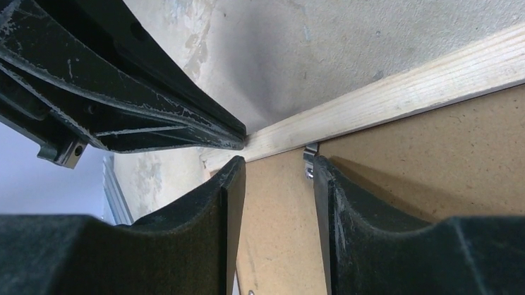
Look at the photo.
| hand lateral shift for the board located at (x=472, y=154) | right 68mm |
